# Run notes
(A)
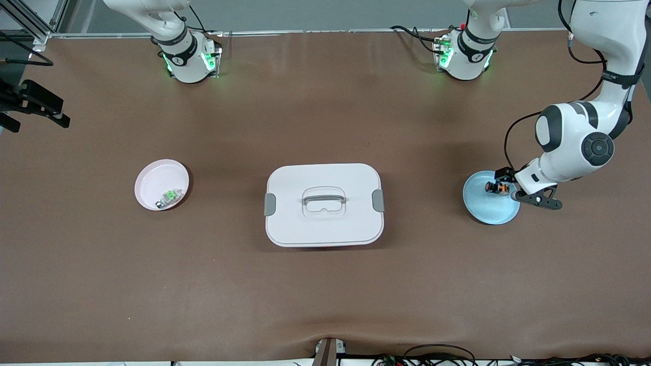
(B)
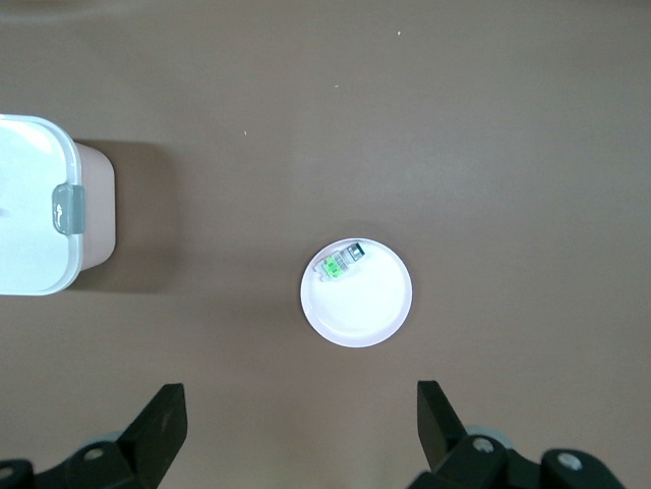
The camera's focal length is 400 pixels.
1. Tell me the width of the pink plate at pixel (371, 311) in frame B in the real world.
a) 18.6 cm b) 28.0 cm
a
